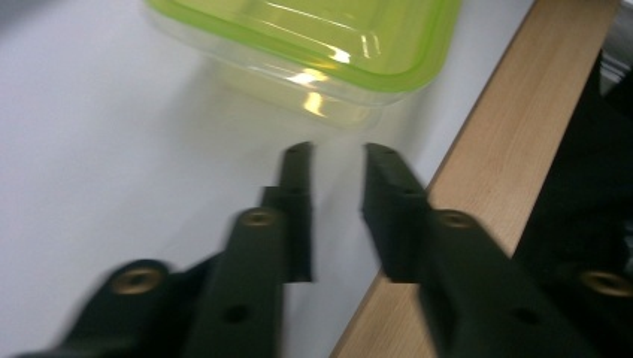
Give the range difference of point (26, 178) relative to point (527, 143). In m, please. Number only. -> -0.05
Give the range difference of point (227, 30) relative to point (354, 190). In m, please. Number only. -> -0.03
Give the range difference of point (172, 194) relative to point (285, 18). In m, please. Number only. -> -0.04
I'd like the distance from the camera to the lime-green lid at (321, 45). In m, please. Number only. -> 0.18
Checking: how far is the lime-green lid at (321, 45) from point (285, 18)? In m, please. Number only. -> 0.03
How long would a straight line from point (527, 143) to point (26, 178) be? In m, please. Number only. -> 0.25
